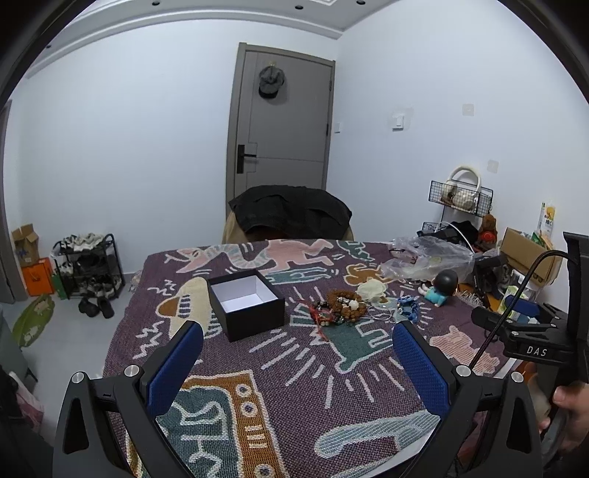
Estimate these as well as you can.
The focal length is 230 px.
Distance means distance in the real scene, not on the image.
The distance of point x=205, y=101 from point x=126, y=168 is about 2.6 ft.
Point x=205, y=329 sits 1.2 ft from the camera.
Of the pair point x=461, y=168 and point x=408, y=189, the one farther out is point x=408, y=189.
